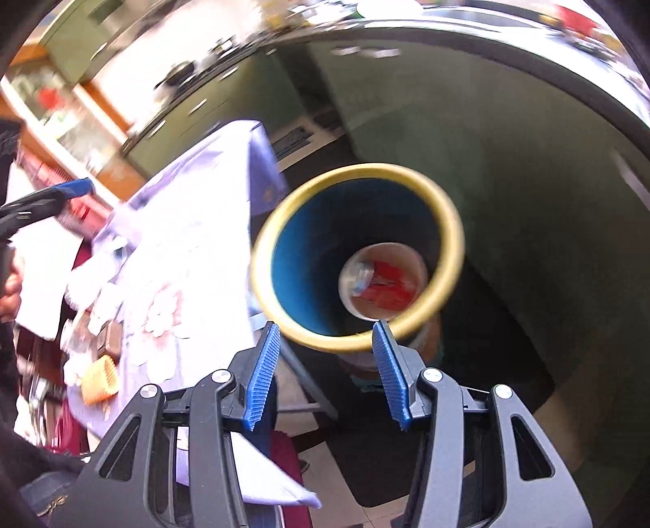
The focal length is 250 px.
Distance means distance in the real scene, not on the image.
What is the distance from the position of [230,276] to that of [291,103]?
182.6 cm

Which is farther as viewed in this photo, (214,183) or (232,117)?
(232,117)

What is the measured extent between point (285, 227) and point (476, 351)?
0.690 metres

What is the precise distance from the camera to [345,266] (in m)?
0.410

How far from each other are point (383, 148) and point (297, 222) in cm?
74.0

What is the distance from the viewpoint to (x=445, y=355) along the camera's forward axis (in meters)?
0.678

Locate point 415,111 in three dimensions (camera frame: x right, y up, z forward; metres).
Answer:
(0.238, 0.398, 0.513)

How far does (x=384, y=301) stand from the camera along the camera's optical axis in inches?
14.17

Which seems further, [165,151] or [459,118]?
[165,151]

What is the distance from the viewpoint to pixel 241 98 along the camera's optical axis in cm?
142.0

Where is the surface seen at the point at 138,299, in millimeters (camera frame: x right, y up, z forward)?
(-285, -49, 310)

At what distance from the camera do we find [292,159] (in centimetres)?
149.5

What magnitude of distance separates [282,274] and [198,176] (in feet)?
0.875

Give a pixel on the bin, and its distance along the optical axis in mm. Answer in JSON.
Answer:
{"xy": [453, 228], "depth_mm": 211}

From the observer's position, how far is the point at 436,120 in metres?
0.464

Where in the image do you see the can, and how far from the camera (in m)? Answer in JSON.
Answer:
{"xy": [386, 284], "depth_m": 0.369}

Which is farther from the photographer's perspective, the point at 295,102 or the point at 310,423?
the point at 295,102

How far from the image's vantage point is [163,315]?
0.865ft

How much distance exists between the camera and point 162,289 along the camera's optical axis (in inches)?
11.39
